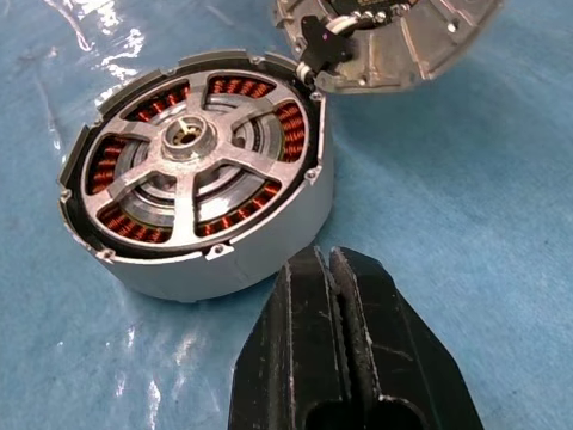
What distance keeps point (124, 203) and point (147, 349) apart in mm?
48

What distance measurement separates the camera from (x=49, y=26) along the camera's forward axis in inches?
11.41

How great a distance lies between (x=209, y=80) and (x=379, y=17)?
68 mm

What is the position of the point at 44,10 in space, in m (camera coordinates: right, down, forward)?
(-0.159, -0.135, 0.305)

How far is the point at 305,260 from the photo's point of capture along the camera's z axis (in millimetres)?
88

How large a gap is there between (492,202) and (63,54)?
242 mm

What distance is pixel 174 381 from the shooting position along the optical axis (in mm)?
144

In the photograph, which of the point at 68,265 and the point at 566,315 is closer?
the point at 566,315

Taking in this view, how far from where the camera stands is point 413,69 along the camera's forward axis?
12.9 centimetres

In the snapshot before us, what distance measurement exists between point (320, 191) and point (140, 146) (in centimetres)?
6.8

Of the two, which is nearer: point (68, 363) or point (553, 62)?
point (68, 363)

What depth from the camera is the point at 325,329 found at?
0.225 ft

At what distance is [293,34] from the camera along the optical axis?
16.7 cm

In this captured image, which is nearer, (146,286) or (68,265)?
(146,286)

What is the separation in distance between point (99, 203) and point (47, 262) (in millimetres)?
50

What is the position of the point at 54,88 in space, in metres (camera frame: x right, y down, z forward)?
(-0.125, -0.068, 0.249)

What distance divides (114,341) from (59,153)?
4.13 inches

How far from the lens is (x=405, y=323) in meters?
0.07

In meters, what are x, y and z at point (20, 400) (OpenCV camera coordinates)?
(-0.087, 0.061, 0.150)

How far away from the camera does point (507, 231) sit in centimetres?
14.9

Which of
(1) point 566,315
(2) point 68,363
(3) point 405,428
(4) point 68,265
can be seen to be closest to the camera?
(3) point 405,428

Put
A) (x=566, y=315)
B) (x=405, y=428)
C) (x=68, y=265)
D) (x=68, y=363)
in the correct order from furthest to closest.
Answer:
(x=68, y=265), (x=68, y=363), (x=566, y=315), (x=405, y=428)

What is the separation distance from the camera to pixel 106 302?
16.5cm
